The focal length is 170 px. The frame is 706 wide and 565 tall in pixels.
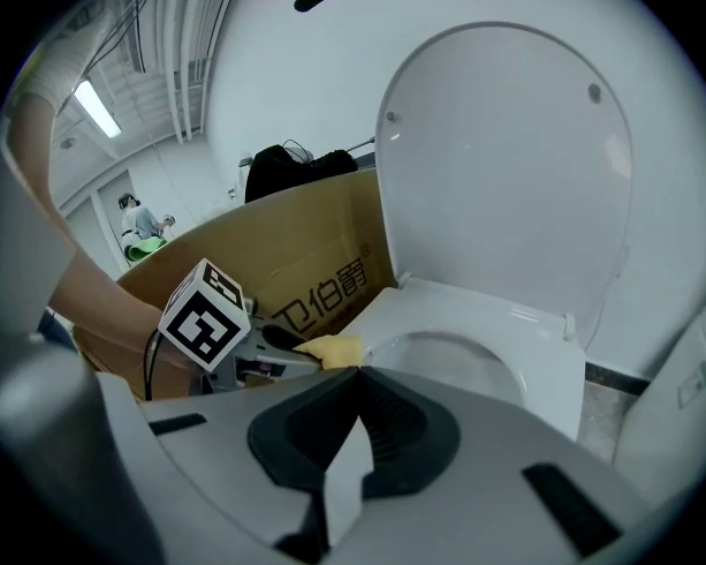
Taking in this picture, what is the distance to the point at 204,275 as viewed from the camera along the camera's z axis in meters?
0.13

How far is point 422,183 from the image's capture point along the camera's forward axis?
0.756 feet

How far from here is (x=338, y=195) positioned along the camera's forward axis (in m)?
0.33

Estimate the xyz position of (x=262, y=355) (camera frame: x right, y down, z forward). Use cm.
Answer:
(-9.7, 7.8, 16.6)

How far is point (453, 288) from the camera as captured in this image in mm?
272

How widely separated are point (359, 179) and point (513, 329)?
1.309 ft

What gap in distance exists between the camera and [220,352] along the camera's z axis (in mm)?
128

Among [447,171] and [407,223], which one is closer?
[447,171]

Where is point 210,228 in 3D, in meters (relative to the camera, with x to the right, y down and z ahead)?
(-0.202, -0.075, 0.201)

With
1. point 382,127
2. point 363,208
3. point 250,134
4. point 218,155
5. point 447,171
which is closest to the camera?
point 447,171

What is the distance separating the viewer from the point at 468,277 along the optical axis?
0.809 feet

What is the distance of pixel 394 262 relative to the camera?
13.61 inches

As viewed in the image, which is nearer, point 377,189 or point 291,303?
point 291,303

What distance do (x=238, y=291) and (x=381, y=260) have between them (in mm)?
374

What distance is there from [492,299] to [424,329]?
0.388ft

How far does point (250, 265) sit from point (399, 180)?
0.28 metres

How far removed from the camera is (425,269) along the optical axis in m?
0.30

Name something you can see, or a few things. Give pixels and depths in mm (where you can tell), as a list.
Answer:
- cloth [332, 348]: 223 mm
- seat [539, 338]
